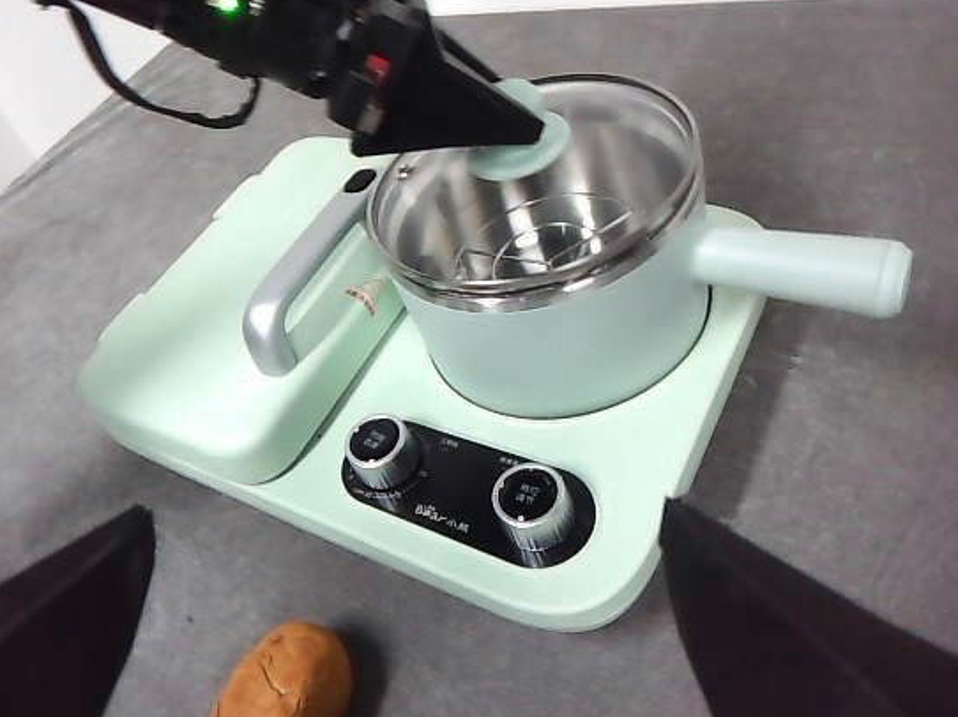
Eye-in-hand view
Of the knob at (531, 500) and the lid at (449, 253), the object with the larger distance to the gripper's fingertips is the lid.
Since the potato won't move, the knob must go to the left in the image to meet it.
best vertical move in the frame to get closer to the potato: down
